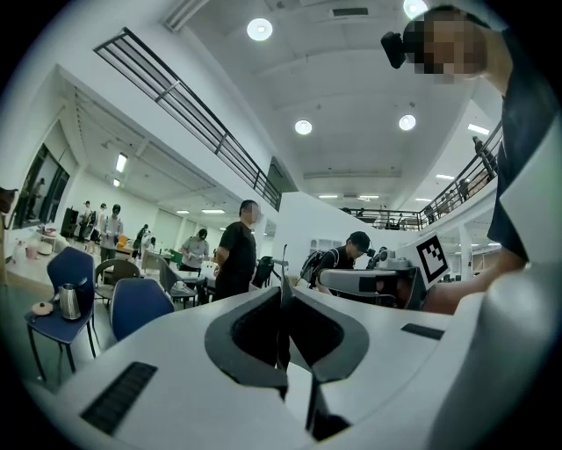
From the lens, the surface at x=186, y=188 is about 3.62 m away.
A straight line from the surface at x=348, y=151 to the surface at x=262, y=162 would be 4.15 m long.
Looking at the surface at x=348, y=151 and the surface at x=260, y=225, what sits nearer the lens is the surface at x=260, y=225.
